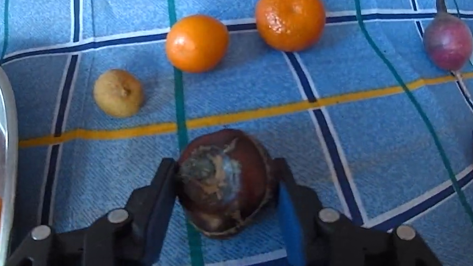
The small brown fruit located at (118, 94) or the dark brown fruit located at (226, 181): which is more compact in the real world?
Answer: The small brown fruit.
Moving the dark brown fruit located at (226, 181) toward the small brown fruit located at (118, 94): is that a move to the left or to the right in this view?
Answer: Left.
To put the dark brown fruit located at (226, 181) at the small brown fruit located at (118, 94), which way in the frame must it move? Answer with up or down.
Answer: Up.
